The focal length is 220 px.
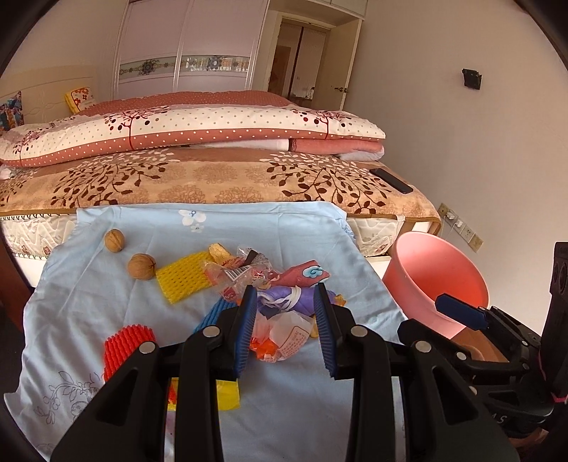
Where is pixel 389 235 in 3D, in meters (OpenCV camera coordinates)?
(0.323, 0.003, 0.624)

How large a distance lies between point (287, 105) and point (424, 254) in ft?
4.039

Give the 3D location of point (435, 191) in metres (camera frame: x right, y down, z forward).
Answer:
(1.082, -0.313, 1.281)

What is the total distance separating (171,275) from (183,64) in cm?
264.1

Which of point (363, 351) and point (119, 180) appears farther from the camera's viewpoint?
point (119, 180)

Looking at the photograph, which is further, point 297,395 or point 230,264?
point 230,264

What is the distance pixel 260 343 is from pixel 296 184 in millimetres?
390

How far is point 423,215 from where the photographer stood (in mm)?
571

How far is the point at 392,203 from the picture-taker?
54.8 cm

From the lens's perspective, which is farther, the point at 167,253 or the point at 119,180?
the point at 119,180

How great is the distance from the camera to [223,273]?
0.224 m

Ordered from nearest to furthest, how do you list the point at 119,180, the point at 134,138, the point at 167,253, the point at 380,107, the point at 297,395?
the point at 297,395 → the point at 167,253 → the point at 119,180 → the point at 134,138 → the point at 380,107

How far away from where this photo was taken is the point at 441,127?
1.133 metres

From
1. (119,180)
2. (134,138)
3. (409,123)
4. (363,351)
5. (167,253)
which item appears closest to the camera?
(363,351)

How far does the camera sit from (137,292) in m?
0.216

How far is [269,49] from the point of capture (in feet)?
7.270

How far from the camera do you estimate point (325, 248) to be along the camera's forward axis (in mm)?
352

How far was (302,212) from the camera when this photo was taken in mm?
411

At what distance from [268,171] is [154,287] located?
1.261ft

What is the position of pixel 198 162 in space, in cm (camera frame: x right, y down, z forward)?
(-21.9, -18.1, 50.2)

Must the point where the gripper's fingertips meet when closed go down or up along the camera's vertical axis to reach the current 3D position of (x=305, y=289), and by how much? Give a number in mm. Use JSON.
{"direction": "down", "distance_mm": 23}

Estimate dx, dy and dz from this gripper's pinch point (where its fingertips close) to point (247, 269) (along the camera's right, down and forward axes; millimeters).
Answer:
(-39, 2, 101)

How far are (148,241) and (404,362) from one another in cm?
34.0

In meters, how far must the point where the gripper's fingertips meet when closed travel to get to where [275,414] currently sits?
0.126

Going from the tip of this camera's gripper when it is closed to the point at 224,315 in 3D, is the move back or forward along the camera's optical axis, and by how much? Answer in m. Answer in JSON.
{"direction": "back", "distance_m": 0.037}

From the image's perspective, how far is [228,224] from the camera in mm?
352

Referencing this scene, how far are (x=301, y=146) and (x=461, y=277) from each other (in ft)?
1.911
